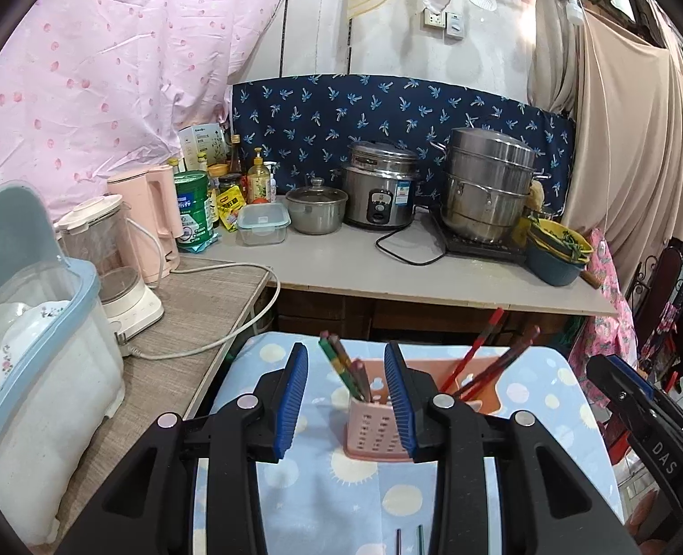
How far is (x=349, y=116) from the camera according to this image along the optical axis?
0.911 metres

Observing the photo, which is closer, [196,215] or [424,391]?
[424,391]

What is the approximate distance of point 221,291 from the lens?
0.506 metres

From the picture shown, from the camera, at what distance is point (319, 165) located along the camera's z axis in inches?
41.61

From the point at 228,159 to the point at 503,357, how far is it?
1139 millimetres

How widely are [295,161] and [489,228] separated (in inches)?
31.05

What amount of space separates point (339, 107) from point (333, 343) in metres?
0.972

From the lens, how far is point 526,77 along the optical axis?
2.549 ft

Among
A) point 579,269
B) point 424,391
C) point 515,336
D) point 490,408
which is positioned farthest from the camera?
point 515,336

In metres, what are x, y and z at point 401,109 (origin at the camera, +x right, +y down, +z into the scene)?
(0.219, -0.620, 0.867)

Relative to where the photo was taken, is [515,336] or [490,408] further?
[515,336]

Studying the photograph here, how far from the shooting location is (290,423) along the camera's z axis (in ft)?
0.266

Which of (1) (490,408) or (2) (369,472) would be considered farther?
(2) (369,472)

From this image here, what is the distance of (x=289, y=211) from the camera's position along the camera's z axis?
2.619 ft

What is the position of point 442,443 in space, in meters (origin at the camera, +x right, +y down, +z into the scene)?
(0.028, 0.046, 0.063)

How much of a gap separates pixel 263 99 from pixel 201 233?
0.632 m

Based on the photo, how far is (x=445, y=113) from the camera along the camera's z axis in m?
0.851

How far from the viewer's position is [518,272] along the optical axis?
0.708 meters

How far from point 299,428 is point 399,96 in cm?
104.4

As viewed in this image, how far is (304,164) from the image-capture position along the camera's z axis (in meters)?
1.069

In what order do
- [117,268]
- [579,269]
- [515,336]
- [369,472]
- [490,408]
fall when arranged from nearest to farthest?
[490,408] < [369,472] < [117,268] < [579,269] < [515,336]

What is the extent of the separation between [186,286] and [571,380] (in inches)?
32.67

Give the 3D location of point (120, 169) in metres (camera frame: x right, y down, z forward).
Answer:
(-0.546, -0.266, 0.479)
